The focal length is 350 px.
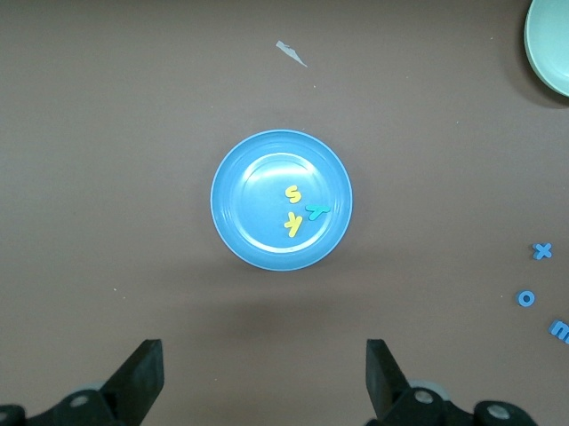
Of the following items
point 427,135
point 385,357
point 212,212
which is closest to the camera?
point 385,357

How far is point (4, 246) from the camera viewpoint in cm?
49.5

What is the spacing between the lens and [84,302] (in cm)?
50.5

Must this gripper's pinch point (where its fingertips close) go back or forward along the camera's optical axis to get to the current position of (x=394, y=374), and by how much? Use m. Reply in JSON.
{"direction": "back", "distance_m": 0.046}

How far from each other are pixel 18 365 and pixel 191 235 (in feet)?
1.060

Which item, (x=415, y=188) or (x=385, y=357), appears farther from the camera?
(x=415, y=188)

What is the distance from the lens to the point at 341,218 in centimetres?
49.0

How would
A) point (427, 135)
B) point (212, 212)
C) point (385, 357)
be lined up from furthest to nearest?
1. point (427, 135)
2. point (212, 212)
3. point (385, 357)

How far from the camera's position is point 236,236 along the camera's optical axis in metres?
0.492

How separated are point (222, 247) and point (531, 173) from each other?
476mm

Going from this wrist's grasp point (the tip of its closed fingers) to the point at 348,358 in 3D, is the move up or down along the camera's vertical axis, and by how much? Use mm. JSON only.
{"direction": "down", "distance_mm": 155}

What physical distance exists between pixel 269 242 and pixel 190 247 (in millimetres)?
117

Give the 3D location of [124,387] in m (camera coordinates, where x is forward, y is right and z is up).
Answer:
(0.114, -0.055, -0.057)

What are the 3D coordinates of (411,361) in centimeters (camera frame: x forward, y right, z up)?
(52.8, 19.1, -22.4)

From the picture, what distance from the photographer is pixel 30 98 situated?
0.483m

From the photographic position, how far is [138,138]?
0.492 meters

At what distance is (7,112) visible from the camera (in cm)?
48.3

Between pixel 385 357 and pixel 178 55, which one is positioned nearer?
pixel 385 357

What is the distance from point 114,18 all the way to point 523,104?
23.84 inches

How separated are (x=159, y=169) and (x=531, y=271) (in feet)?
1.906

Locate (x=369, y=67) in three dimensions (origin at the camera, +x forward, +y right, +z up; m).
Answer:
(0.497, 0.119, 0.216)

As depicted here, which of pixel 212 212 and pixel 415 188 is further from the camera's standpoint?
pixel 415 188

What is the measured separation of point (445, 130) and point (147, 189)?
0.446 meters

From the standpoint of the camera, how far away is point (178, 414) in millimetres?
520

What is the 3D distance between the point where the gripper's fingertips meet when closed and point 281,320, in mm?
364

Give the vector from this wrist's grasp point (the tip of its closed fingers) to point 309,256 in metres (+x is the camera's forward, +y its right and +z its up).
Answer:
(0.330, 0.043, 0.006)

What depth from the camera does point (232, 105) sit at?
1.619ft
